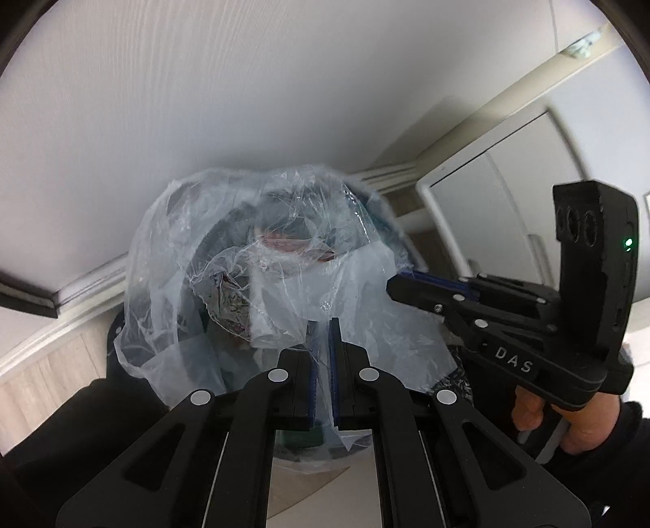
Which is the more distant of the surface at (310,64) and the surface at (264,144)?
Farther: the surface at (264,144)
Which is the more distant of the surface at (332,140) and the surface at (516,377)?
Farther: the surface at (332,140)
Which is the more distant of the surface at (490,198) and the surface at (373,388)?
Farther: the surface at (490,198)
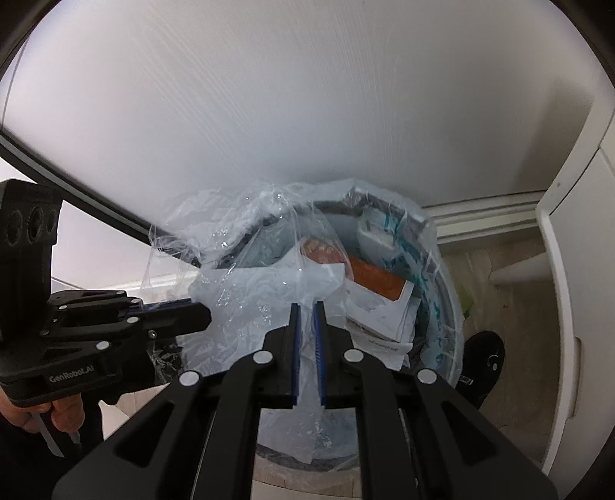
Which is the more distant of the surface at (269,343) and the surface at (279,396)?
Farther: the surface at (269,343)
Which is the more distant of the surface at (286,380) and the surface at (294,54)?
Farther: the surface at (294,54)
